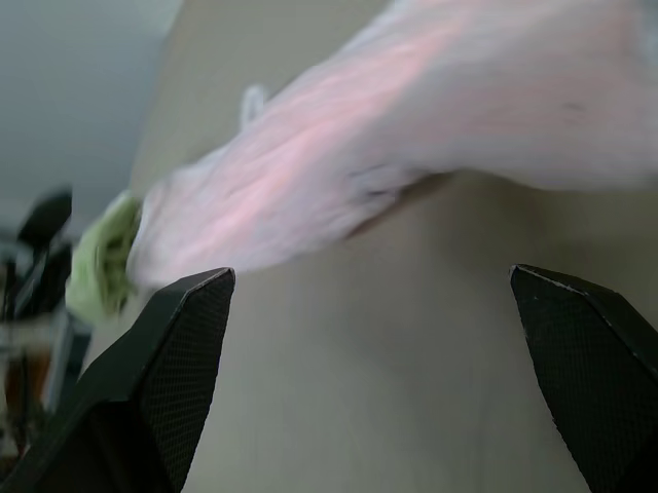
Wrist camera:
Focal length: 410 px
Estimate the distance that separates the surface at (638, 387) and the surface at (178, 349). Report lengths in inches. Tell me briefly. 2.8 in
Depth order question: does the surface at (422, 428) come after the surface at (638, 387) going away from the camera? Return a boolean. true
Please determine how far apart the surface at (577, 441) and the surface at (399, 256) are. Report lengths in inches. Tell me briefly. I'd say 3.0 in.
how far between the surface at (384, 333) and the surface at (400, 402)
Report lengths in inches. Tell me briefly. The distance is about 0.9 in.
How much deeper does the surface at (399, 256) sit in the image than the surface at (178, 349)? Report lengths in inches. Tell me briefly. About 2.8 in.
